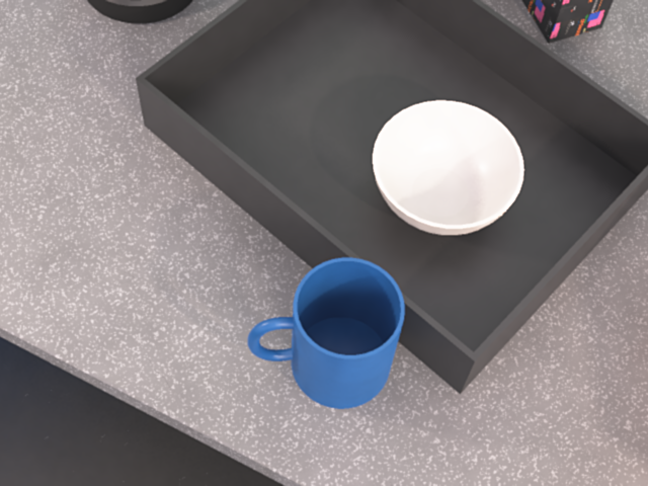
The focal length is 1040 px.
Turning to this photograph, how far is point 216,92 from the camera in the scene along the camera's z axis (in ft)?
3.41

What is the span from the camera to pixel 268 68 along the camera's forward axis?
105.8 cm

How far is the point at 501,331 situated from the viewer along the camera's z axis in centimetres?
85.0

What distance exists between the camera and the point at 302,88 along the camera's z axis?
1.05 meters

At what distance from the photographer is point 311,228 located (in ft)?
2.94

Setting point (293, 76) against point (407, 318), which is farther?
point (293, 76)

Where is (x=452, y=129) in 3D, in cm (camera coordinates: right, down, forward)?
(12.3, -10.9, 99.7)

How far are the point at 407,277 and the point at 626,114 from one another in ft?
0.84

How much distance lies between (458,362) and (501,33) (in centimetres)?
34.9

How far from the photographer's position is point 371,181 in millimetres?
999

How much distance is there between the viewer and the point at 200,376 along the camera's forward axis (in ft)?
2.96

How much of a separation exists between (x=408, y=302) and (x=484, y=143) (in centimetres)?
21.2

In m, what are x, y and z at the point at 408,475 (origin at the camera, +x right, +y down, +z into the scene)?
(0.070, 0.193, 0.866)

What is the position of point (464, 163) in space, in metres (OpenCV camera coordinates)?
(0.135, -0.077, 1.004)

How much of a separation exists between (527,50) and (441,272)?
0.783 feet

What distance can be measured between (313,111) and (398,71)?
0.10 meters

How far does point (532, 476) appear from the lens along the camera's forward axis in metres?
0.87

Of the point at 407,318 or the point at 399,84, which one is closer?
the point at 407,318

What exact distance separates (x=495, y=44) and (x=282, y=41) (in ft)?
0.71

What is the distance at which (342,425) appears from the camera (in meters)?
0.89
